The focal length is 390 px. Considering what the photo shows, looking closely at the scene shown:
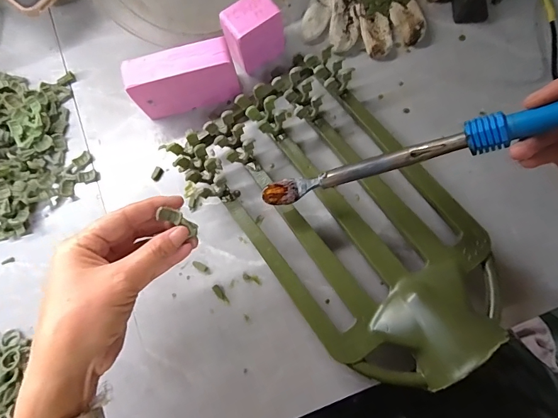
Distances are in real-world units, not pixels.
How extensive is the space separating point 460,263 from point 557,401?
22.8 cm

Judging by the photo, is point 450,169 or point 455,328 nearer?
point 455,328

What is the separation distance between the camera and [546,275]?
1.222 feet

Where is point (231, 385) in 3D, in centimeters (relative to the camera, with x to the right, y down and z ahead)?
(-4.4, 16.5, 36.7)

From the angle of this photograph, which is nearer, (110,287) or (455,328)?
(110,287)

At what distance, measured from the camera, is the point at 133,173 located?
426 mm

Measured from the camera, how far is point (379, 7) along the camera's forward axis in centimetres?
44.3

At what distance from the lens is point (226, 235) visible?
1.321 feet

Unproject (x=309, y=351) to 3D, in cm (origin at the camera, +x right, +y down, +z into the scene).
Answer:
(2.9, 13.6, 37.0)

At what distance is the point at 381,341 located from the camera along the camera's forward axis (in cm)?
32.7

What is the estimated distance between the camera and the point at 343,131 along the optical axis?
423 mm

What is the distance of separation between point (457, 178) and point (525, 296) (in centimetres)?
13.1

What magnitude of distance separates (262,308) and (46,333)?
0.617 ft

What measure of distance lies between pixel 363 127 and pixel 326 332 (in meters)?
0.210

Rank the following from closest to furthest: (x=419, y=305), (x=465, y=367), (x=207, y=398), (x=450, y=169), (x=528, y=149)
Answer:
(x=528, y=149), (x=465, y=367), (x=419, y=305), (x=207, y=398), (x=450, y=169)

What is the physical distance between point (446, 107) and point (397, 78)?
2.48 inches

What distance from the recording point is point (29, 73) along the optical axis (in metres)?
0.471

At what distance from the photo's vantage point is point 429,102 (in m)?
0.424

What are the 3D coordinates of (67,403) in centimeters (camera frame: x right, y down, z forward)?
(-13.2, 12.2, 24.8)

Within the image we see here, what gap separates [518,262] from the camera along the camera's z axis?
38.0 centimetres

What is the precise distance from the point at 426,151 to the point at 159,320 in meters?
0.290

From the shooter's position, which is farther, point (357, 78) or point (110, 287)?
point (357, 78)

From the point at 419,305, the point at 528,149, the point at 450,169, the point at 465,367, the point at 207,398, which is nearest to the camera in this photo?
the point at 528,149
